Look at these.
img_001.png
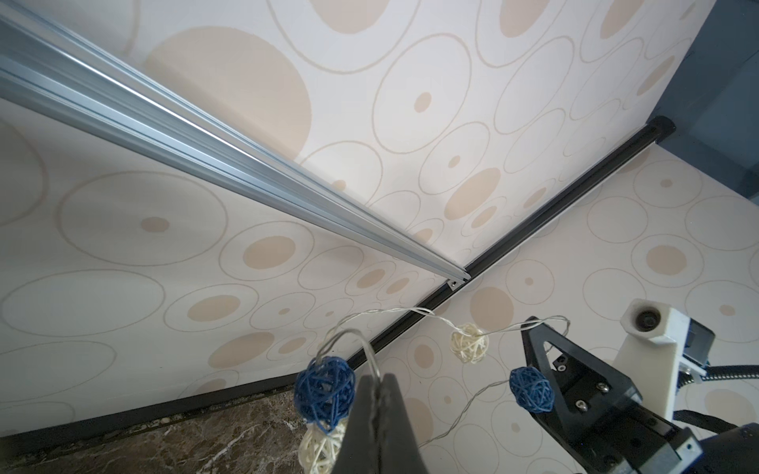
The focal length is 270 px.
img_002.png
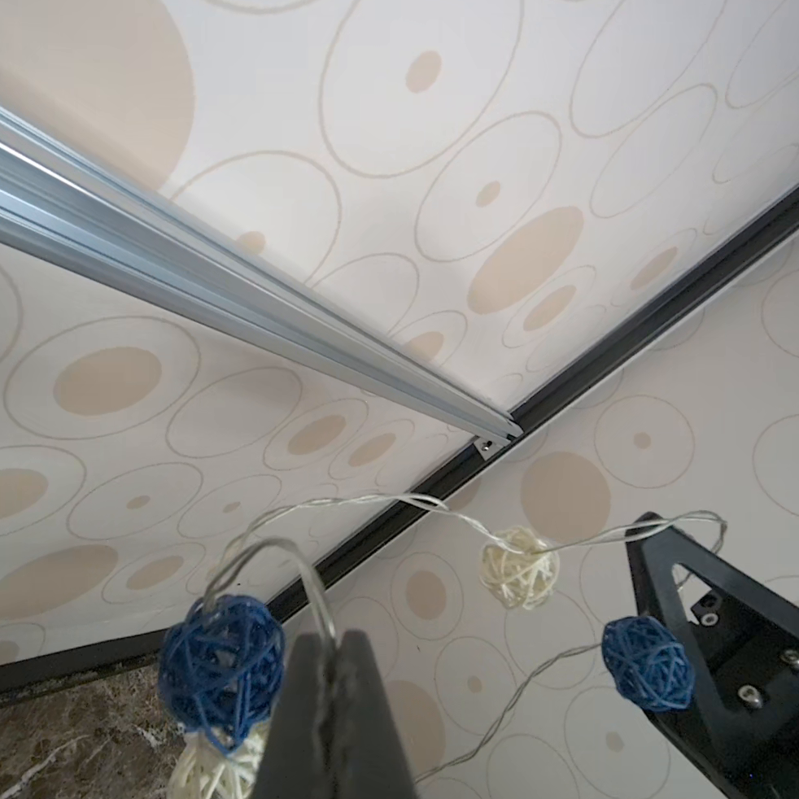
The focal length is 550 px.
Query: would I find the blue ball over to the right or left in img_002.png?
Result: right
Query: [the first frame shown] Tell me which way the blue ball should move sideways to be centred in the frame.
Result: left
